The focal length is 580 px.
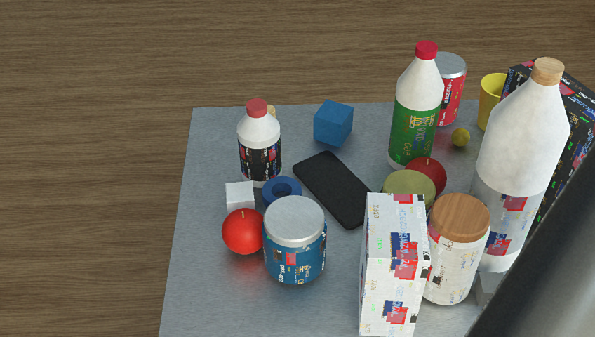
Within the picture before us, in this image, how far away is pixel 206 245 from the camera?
0.84m

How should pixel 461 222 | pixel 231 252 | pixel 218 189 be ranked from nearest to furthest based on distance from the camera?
pixel 461 222 → pixel 231 252 → pixel 218 189

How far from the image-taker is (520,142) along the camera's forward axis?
63.7 centimetres

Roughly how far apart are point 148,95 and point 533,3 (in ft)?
5.41

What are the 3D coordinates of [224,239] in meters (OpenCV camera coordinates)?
(-0.100, 0.098, 0.801)

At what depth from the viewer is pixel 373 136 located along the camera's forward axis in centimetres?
99.9

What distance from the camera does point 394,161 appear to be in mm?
933

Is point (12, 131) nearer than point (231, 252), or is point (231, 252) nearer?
point (231, 252)

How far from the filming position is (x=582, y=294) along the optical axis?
1.147ft

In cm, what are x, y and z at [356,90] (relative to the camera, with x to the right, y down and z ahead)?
(20.8, -27.8, 207.6)

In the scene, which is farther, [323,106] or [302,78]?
[302,78]

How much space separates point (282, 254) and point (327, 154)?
10.34 inches

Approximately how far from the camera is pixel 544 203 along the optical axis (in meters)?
0.81

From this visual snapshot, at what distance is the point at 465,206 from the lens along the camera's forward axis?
69.3 centimetres

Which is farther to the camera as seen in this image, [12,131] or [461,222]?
[12,131]

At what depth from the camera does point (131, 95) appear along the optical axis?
2.07m

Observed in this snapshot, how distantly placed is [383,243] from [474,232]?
113 millimetres

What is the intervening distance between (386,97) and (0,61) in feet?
4.83

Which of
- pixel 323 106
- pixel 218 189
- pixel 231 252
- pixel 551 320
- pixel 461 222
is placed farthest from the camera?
pixel 323 106

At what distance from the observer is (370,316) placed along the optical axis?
701mm

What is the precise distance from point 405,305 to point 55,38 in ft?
6.90

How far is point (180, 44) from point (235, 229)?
1.66 m

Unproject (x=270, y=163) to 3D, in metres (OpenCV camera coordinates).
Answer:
(-0.041, -0.007, 0.887)
